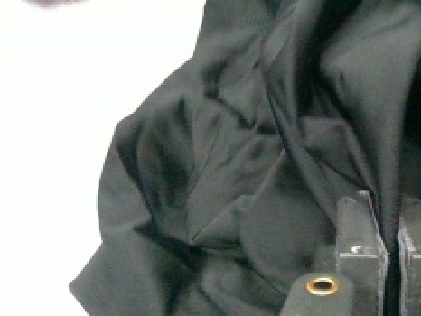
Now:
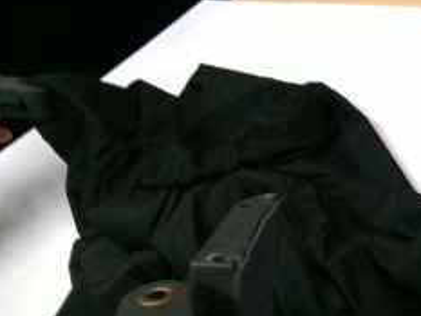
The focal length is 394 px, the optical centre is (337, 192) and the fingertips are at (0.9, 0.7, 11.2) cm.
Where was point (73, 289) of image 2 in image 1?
[100, 245]
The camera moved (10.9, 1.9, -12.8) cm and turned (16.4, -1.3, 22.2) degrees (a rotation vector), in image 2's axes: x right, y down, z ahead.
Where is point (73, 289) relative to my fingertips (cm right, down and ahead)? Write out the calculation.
Match in image 1: (100, 245)
Lens distortion: small
With the camera's turn undone = (100, 245) rotated by (-16.4, 1.3, -22.2) degrees = (149, 461)
Parallax in y = 461 - 289 = 172 px
Pixels from centre = 461 - 192 = 269 px
Depth = (focal length × move down - pixels from centre × move ahead) / parallax = (394 × 1.9 - 269 × (-12.8)) / 172 = (748.6 - (-3443.2)) / 172 = 4191.8 / 172 = 24.4 cm
Right of the camera ≈ -16.5 cm
Down from the camera ≈ 6.1 cm
From the fingertips = (right, down, depth) - fingertips = (-16.5, 6.1, 24.4) - (0.9, 0.7, 11.2) = (-17.4, 5.4, 13.2) cm
Between the fingers? no
